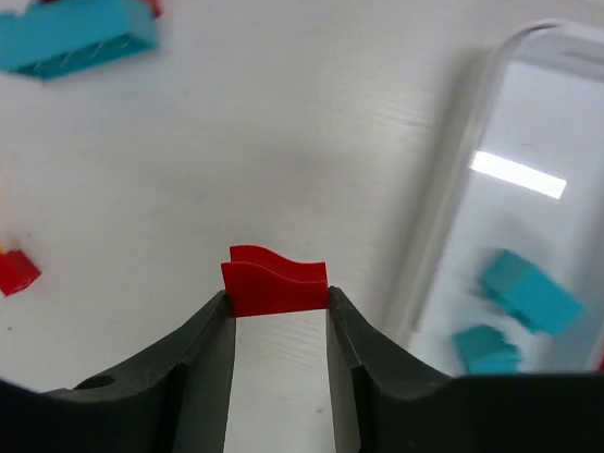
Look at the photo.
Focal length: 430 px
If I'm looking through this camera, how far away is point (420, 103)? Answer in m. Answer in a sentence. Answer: Point (420, 103) lies at roughly 0.211 m from the camera.
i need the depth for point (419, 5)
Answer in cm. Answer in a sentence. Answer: Point (419, 5) is at a depth of 20.4 cm.
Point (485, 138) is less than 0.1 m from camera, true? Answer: No.
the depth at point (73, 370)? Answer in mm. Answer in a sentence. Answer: The range from the camera to point (73, 370) is 259 mm.
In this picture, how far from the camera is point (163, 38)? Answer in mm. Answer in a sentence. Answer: The estimated depth of point (163, 38) from the camera is 218 mm.
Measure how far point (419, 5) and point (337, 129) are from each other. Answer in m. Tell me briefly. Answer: Straight-line distance, point (419, 5) to point (337, 129): 0.067 m.
